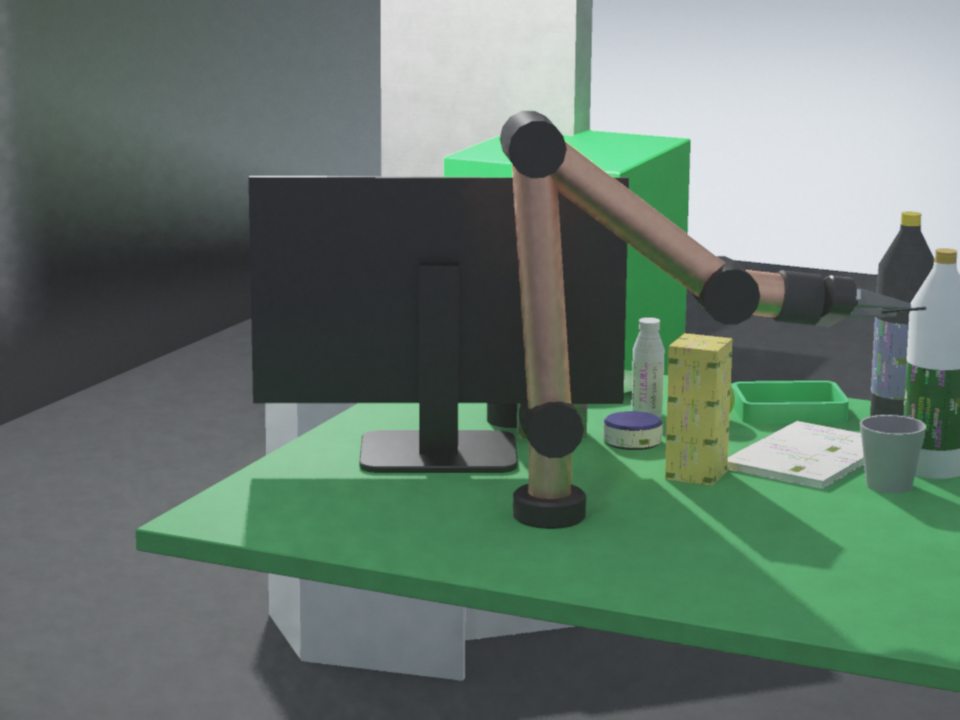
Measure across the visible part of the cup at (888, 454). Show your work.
Actual size ≈ 7.4 cm
Opposite edges: (863, 454), (919, 454)
Size in pixels = 919 - 863 = 56 px
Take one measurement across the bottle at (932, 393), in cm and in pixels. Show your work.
Actual size ≈ 28.7 cm
Opposite edges: (932, 269), (932, 477)
Size in pixels = 477 - 269 = 208 px
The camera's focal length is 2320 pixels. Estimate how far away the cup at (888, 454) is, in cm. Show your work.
Distance = focal length * actual size / size in pixels = 2320 * 7.4 / 56 = 306.6 cm
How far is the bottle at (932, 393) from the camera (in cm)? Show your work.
Distance = focal length * actual size / size in pixels = 2320 * 28.7 / 208 = 320.1 cm
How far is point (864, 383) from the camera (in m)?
6.68
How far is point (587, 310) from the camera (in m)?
3.22
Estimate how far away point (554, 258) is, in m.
2.90
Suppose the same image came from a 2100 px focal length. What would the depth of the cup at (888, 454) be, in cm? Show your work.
Distance = focal length * actual size / size in pixels = 2100 * 7.4 / 56 = 277.5 cm
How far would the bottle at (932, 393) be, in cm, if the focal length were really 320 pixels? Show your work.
Distance = focal length * actual size / size in pixels = 320 * 28.7 / 208 = 44.2 cm
